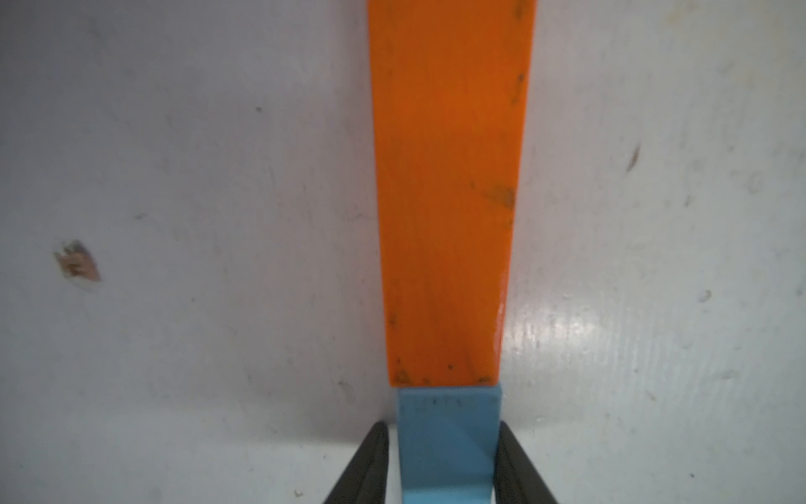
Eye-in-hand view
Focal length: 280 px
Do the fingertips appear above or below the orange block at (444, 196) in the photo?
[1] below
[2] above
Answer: 1
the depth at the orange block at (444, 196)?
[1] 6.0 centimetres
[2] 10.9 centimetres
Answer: 1
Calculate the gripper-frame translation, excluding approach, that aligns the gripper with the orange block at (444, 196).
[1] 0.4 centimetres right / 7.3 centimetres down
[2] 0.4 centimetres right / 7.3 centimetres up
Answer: 2
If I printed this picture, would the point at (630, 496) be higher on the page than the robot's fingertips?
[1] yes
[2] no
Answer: 2
